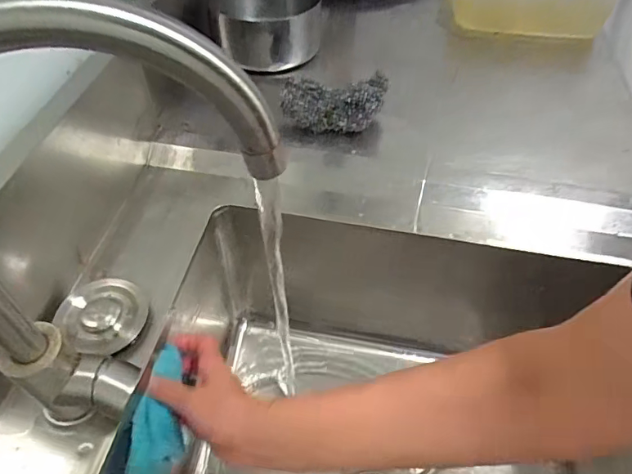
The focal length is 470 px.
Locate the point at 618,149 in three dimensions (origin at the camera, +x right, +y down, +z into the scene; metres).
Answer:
(0.424, -0.122, 0.657)

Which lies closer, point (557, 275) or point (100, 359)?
point (100, 359)

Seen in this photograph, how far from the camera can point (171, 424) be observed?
421mm

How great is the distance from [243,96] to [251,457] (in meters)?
0.300

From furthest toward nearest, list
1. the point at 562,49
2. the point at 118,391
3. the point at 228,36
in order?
1. the point at 562,49
2. the point at 228,36
3. the point at 118,391

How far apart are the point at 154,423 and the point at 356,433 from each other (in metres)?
0.186

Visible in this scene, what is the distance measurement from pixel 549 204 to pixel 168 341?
459 millimetres

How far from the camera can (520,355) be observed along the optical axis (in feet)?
1.091

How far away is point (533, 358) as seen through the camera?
329 millimetres

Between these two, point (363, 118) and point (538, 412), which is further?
point (363, 118)

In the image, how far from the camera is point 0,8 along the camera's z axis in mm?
174

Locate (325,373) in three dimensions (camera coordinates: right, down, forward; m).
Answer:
(0.015, 0.213, 0.732)

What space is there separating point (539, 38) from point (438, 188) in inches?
17.19

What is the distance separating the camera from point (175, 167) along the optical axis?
1.976 feet

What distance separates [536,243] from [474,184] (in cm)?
10.1

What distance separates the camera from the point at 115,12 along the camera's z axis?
18.5cm

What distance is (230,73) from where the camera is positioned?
214mm

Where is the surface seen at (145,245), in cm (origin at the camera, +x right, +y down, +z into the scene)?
(-19.0, 1.0, 52.8)

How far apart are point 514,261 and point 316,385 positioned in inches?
13.70

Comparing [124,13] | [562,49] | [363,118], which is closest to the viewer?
[124,13]

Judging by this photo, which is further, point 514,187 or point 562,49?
point 562,49

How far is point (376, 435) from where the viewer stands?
36.1cm

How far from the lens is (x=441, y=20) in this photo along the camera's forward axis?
2.754 feet
